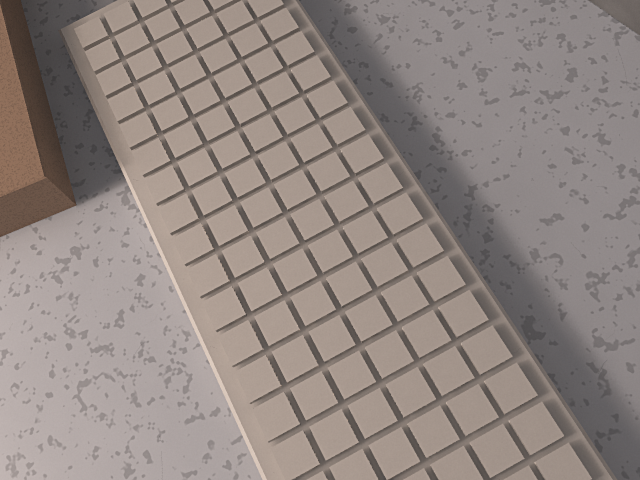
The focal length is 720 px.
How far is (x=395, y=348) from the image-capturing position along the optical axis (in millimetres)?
322

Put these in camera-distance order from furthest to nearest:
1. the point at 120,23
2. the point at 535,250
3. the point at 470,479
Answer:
the point at 120,23 → the point at 535,250 → the point at 470,479

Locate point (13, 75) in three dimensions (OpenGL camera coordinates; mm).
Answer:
(-165, 88, -389)

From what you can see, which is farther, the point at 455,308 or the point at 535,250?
the point at 535,250

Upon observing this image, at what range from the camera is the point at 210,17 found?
407 mm

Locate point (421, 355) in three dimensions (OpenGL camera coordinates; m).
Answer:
(0.045, -0.051, -0.319)

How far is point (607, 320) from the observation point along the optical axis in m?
0.330

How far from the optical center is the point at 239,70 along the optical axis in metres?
0.391

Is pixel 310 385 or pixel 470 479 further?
pixel 310 385

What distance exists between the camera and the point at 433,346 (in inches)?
12.59

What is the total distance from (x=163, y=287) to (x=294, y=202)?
0.263ft

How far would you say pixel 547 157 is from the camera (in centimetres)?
36.4

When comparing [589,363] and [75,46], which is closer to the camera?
[589,363]

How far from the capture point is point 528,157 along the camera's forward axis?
1.200 feet

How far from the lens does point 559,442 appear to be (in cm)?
30.0

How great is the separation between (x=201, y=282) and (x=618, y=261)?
7.77 inches

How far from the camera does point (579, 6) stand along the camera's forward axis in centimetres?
39.5

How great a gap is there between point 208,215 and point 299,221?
47 millimetres

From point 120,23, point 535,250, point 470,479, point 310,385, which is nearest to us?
point 470,479

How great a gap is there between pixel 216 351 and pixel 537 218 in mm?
167

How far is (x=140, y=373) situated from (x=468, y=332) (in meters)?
0.158

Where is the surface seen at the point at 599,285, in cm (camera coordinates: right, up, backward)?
(13.0, -2.1, -33.6)

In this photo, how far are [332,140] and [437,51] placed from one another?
83mm
